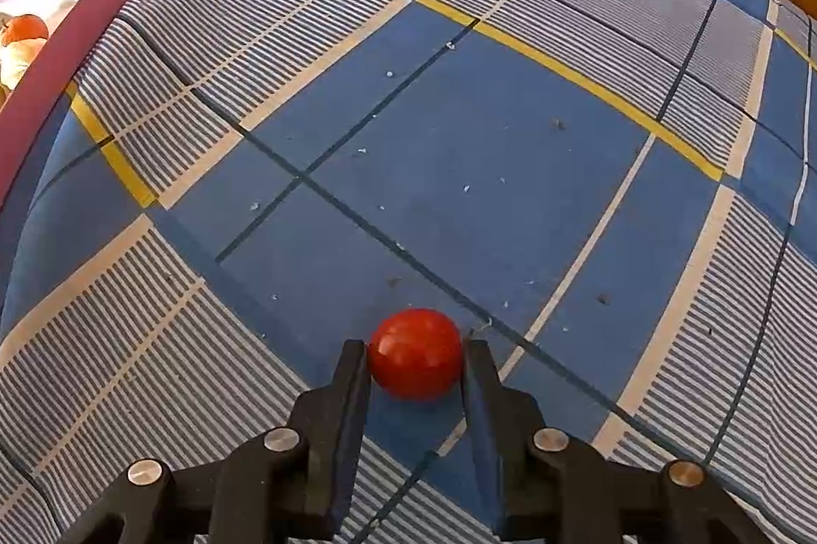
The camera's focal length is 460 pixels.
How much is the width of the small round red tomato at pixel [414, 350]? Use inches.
1.0 inches.

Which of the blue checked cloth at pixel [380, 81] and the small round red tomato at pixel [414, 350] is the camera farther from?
The blue checked cloth.

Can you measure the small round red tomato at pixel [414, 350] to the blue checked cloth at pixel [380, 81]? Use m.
0.118 meters.

